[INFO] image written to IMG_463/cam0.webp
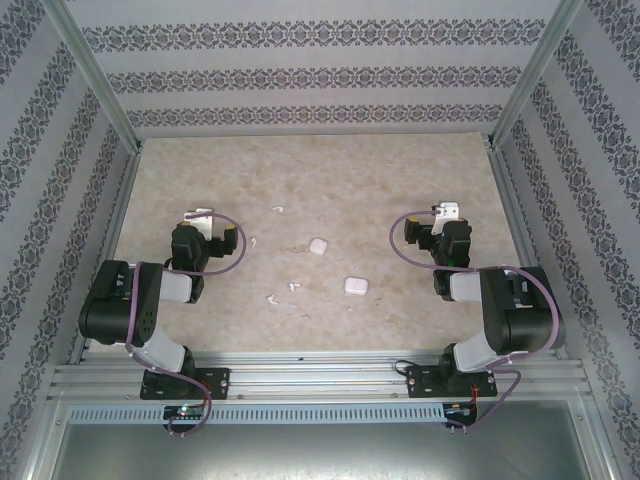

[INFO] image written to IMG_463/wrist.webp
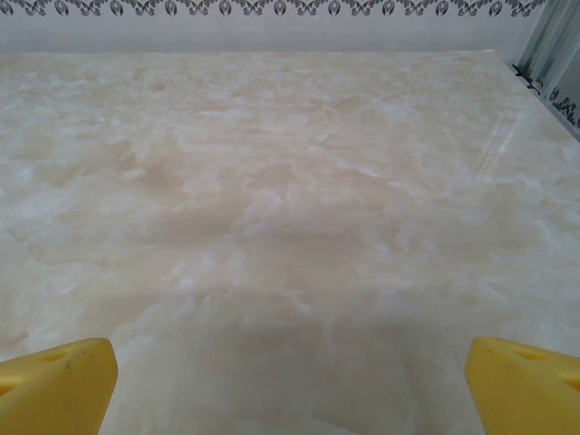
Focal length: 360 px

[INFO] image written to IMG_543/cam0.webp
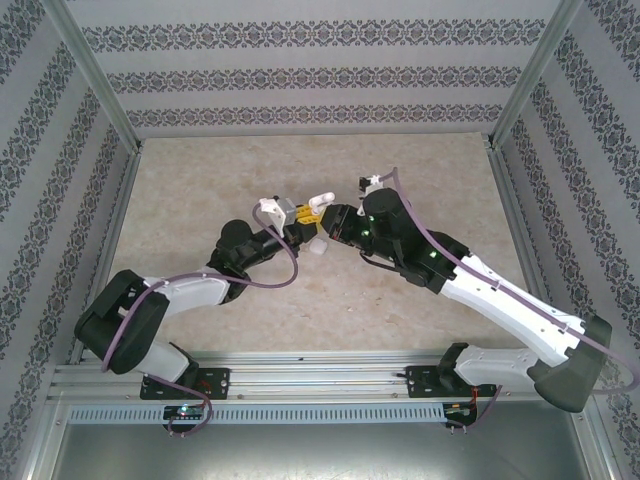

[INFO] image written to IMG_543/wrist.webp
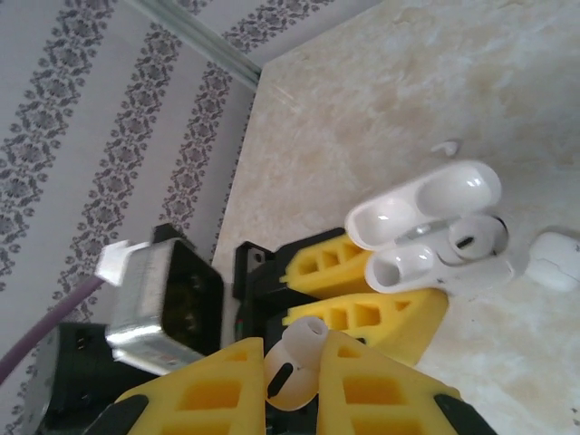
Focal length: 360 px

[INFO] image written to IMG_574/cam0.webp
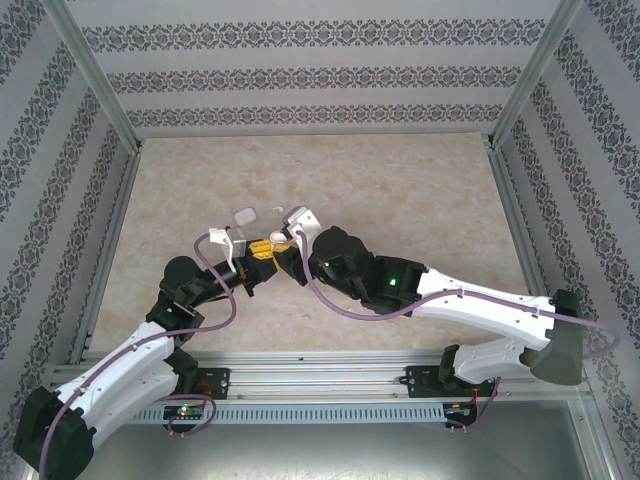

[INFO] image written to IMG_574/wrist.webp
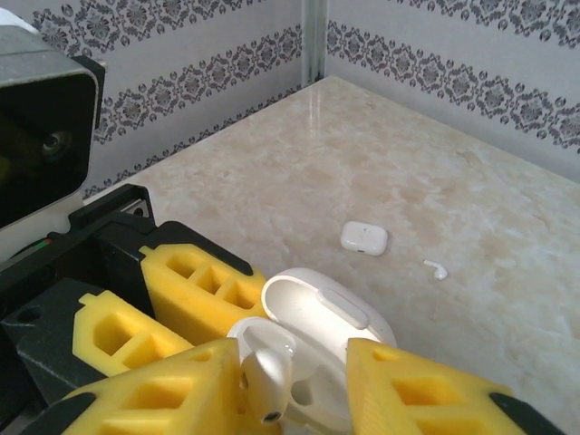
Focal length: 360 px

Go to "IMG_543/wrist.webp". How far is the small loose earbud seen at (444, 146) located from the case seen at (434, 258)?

about 326 mm

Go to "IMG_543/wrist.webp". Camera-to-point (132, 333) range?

about 121 mm

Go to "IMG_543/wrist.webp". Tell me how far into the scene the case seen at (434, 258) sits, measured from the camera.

about 136 mm

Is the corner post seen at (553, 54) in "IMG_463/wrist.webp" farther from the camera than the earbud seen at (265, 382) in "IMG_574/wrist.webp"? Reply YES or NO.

YES

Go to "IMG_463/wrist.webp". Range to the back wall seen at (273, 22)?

about 400 mm

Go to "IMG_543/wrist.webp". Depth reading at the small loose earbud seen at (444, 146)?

about 418 mm

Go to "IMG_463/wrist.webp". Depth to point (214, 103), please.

about 330 mm

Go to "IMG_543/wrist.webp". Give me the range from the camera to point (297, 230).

about 562 mm

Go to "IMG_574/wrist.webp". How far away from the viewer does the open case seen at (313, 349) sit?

about 105 mm

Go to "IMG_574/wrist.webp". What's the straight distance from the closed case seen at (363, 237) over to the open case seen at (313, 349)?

about 368 mm

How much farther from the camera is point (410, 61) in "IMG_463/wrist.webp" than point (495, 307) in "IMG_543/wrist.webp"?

61 mm

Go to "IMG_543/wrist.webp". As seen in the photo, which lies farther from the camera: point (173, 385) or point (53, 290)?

point (53, 290)

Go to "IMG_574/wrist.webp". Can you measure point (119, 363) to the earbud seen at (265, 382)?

about 38 mm

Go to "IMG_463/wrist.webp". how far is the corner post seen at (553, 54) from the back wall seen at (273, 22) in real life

about 319 mm

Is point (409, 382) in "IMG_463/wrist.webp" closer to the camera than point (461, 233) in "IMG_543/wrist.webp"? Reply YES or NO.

NO

